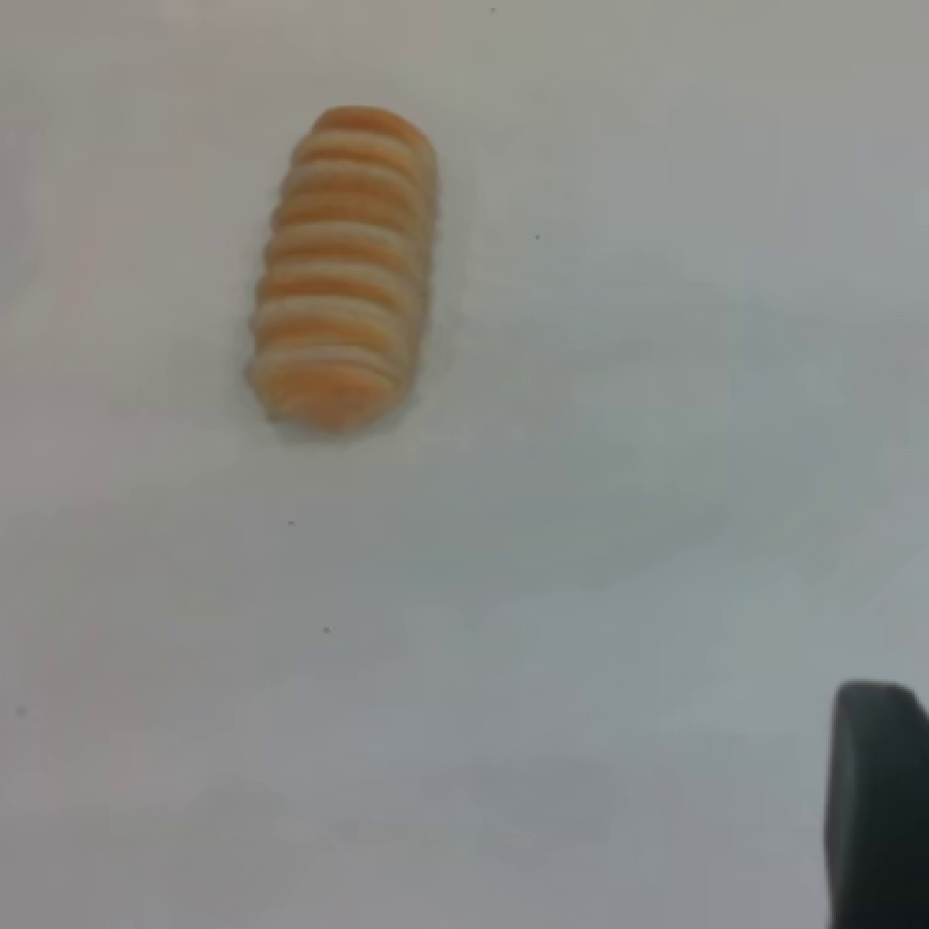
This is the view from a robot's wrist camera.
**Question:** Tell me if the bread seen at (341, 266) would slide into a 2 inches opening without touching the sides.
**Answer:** no

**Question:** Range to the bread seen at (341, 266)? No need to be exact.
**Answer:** 18 inches

